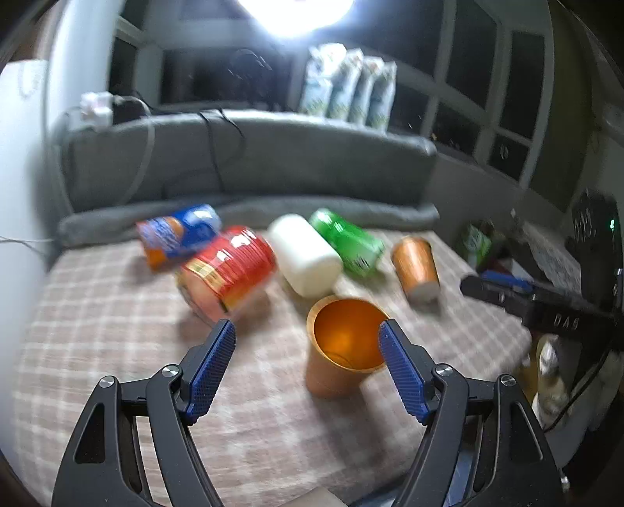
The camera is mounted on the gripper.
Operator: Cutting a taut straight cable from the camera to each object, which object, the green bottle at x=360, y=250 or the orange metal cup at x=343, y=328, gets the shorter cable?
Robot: the orange metal cup
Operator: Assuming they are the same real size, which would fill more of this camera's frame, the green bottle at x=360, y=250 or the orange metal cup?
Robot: the orange metal cup
